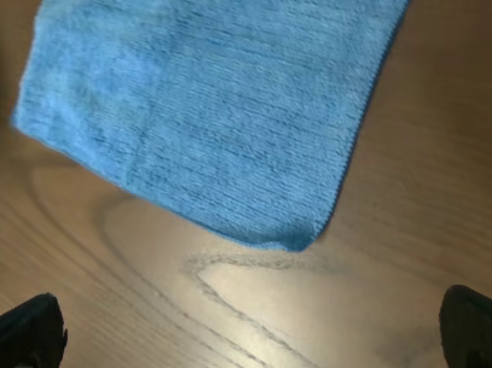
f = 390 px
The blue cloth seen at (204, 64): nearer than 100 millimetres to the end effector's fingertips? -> no
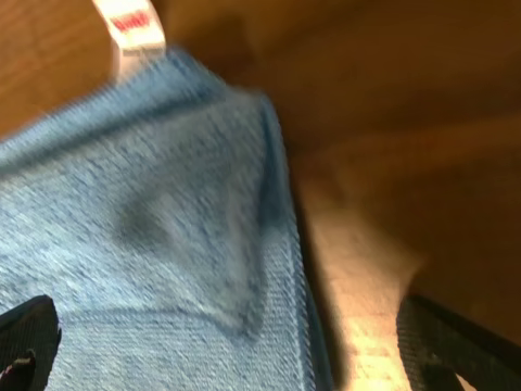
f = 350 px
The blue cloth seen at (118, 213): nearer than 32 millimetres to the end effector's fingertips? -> no
